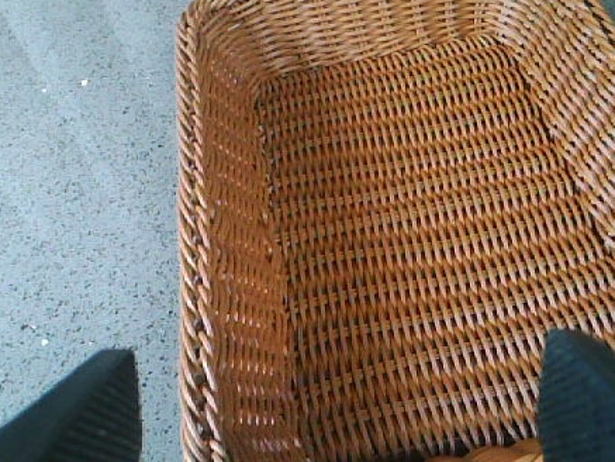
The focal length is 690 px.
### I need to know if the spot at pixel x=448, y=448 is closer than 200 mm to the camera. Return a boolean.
false

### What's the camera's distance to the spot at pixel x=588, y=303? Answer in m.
About 0.321 m from the camera.

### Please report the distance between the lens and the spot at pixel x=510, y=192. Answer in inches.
I'd estimate 14.5 in.

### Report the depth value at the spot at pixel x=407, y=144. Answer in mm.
The depth is 403 mm.

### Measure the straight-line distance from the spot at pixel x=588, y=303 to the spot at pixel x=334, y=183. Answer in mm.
152 mm or so.

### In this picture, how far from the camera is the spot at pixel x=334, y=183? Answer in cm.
I'd estimate 39.4 cm.

